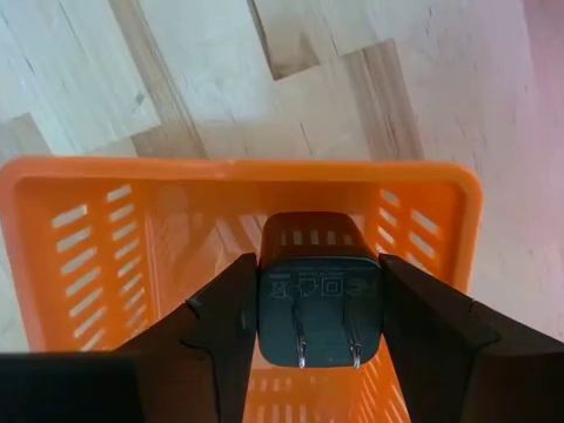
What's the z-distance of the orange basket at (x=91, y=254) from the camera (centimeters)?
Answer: Looks like 11.7 cm.
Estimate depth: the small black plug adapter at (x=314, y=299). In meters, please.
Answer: 0.094 m, roughly.
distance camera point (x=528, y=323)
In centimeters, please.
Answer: Somewhere near 16.0 cm.
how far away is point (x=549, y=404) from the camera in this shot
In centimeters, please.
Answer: 4.6 cm.
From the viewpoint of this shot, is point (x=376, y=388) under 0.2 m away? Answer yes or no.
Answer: Yes.
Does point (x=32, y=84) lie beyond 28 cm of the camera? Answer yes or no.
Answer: No.
